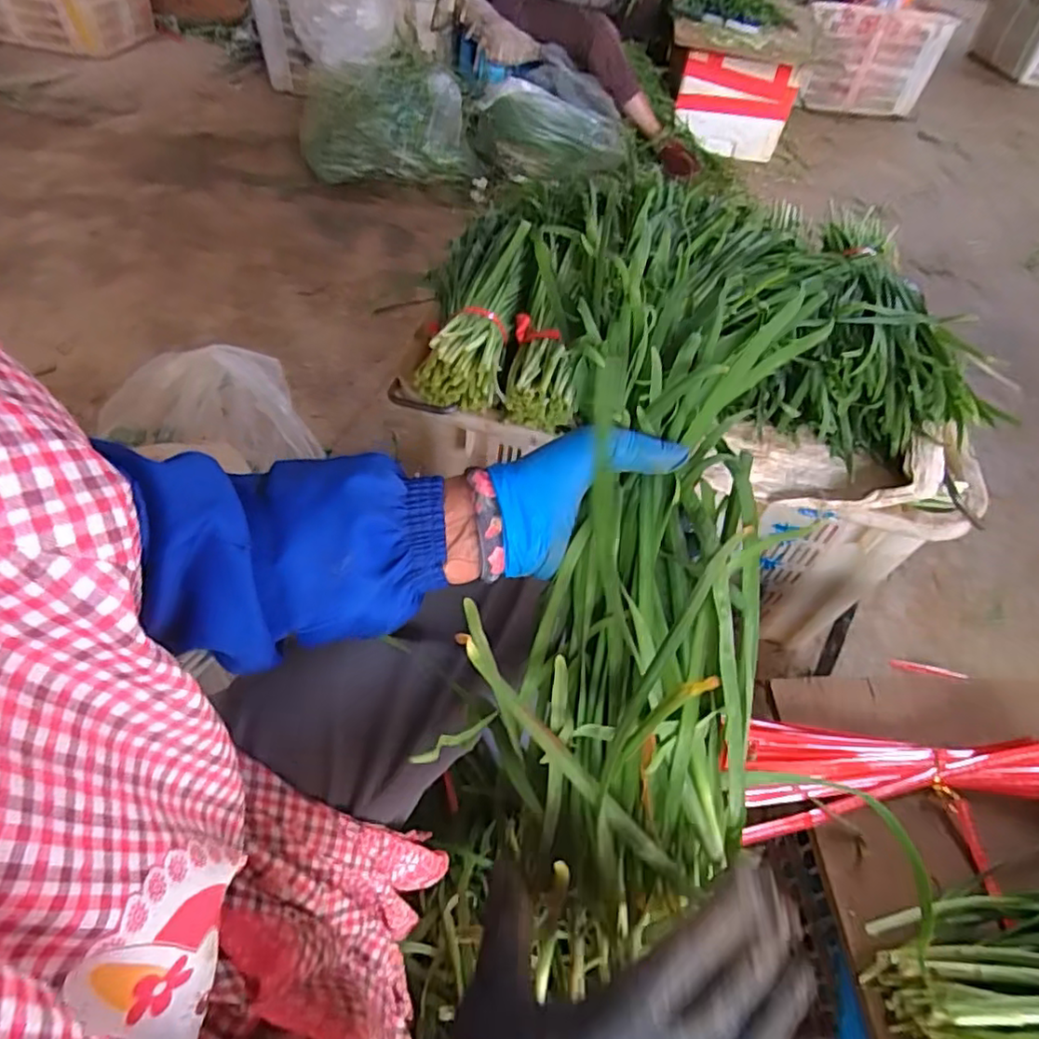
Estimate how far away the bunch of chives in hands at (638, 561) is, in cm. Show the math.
Endpoints: (684, 197), (558, 994)
Real span ~ 43.4 cm
Span in pixels = sqrt((684 - 558)**2 + (994 - 197)**2) = 807 px
Focal length ~ 630 px
Distance = focal length * real span / span in pixels = 630 * 43.4 / 807 = 33.9 cm
